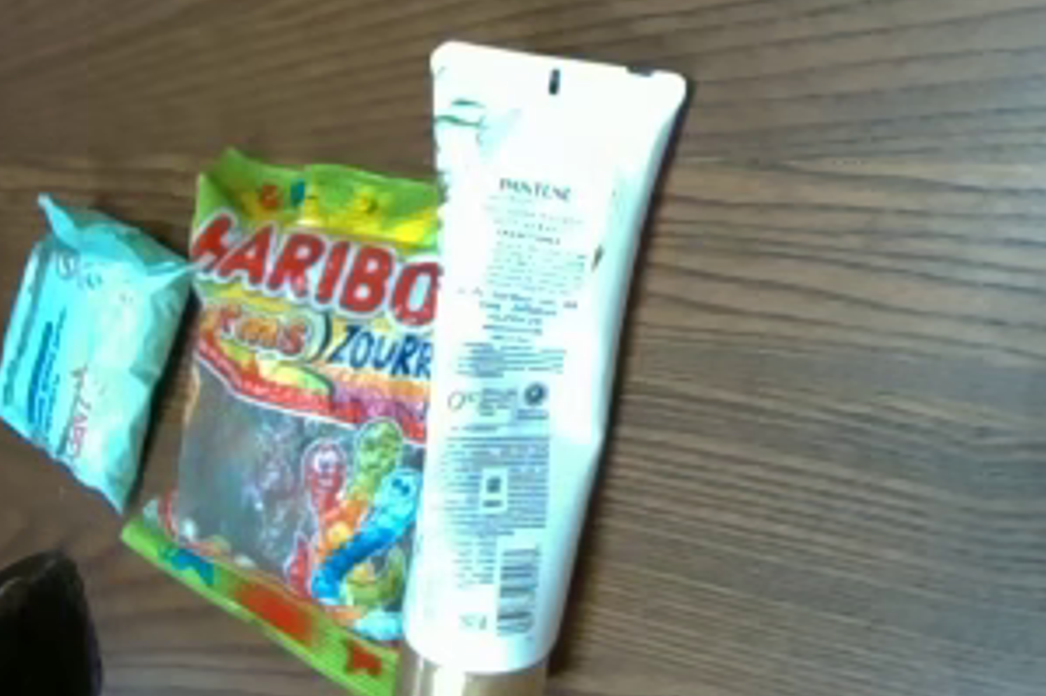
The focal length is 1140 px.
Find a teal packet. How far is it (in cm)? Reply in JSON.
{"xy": [99, 309], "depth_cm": 44.2}
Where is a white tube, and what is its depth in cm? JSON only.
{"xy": [557, 124], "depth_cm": 34.5}
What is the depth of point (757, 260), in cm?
34.5
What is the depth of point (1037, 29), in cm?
30.5
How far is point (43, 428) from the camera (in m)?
0.46
